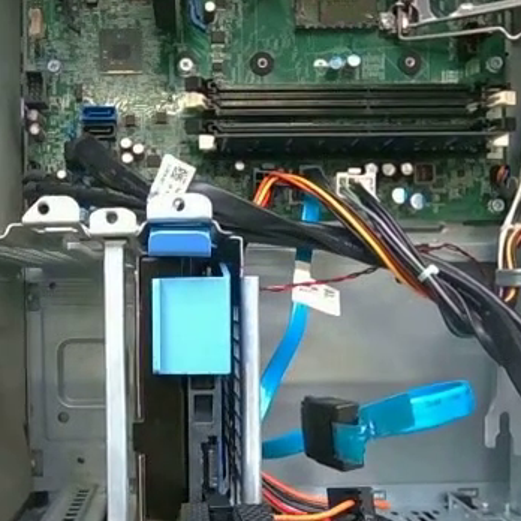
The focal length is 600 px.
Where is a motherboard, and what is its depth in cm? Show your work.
Pixel: (244, 57)
Opposite edges: (24, 75), (505, 80)
Apparent size = √((505 − 24)² + (80 − 75)²) = 481 px
Actual size ≈ 24.0 cm
Depth = focal length × actual size / apparent size = 600 × 24.0 / 481 = 29.9 cm
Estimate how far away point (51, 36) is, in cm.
29.7
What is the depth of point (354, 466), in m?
0.194
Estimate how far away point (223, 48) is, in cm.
29.9
